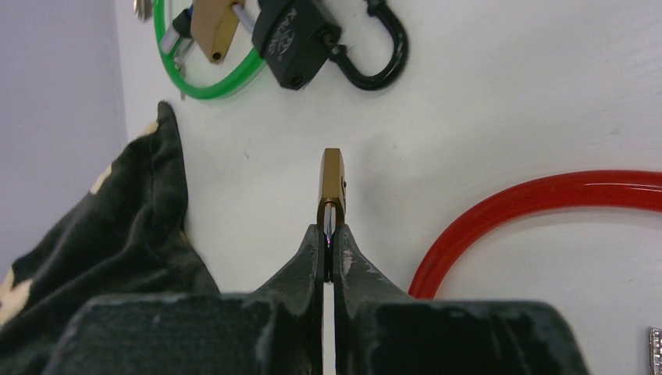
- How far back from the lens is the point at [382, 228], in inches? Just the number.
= 7.6
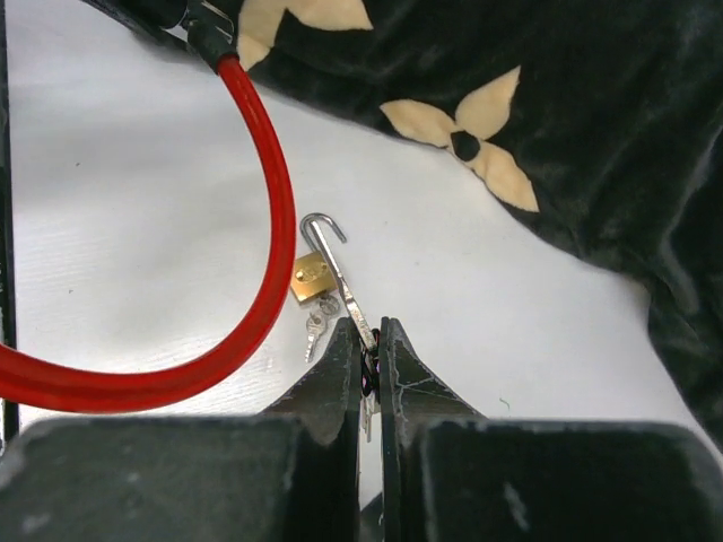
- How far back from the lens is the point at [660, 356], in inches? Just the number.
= 15.1
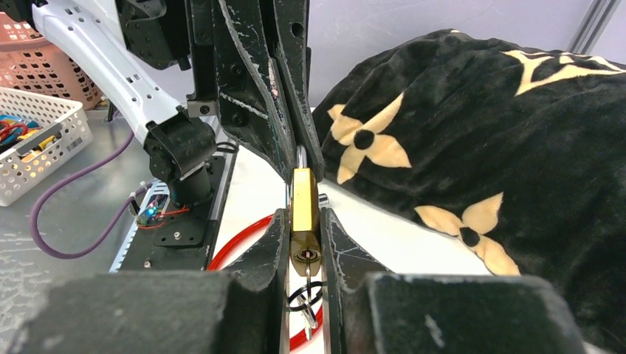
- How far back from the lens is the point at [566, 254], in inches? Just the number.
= 12.9
